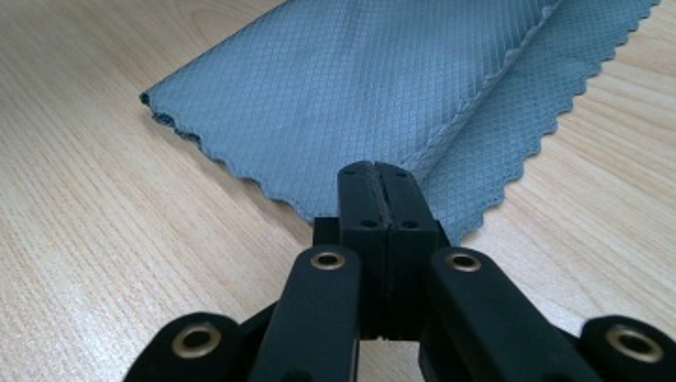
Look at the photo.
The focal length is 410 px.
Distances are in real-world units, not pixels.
distance from the point at <281, 285> to the point at <2, 347>: 7.5 centimeters.
the point at <281, 285> depth value: 11.7 centimeters.
the point at <188, 57> to the point at <2, 347> depth separation: 6.3 centimeters.
